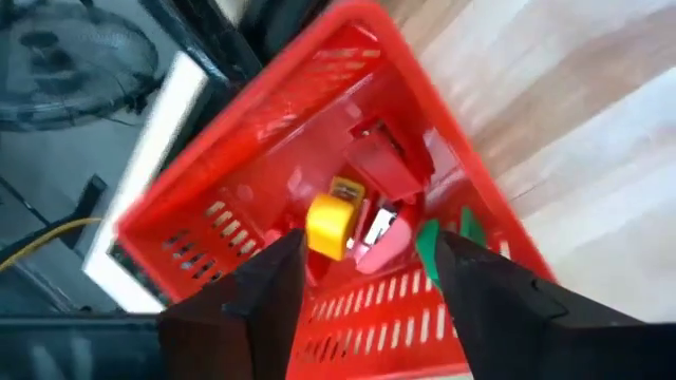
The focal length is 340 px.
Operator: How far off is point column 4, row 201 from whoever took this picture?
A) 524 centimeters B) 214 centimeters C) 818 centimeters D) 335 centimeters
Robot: B
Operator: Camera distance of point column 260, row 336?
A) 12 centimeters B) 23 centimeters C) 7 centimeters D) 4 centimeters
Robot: C
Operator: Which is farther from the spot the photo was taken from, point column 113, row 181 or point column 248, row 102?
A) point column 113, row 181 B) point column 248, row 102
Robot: A
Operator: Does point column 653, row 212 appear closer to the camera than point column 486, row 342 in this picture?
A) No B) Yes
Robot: A
